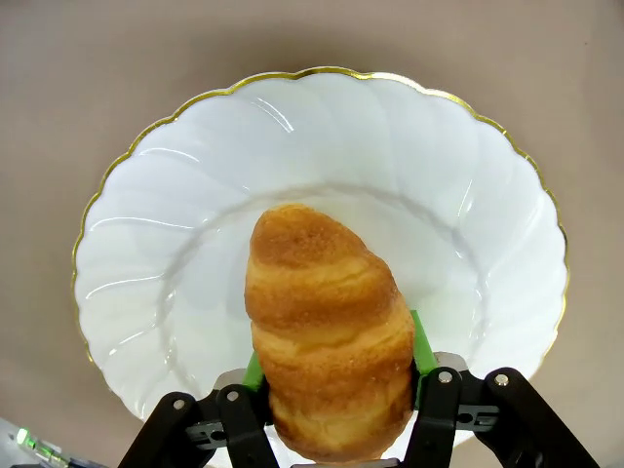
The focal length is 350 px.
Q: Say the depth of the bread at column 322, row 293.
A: 10.1 centimetres.
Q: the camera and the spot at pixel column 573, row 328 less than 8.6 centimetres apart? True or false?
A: False.
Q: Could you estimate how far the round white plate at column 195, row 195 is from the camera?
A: 11.4 centimetres.
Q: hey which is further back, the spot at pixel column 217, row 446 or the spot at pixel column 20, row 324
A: The spot at pixel column 20, row 324.
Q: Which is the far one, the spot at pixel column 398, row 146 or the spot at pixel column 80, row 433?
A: The spot at pixel column 80, row 433.
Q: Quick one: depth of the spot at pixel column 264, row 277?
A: 10.4 centimetres.
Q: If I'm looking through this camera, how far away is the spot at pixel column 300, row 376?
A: 10.3 centimetres.
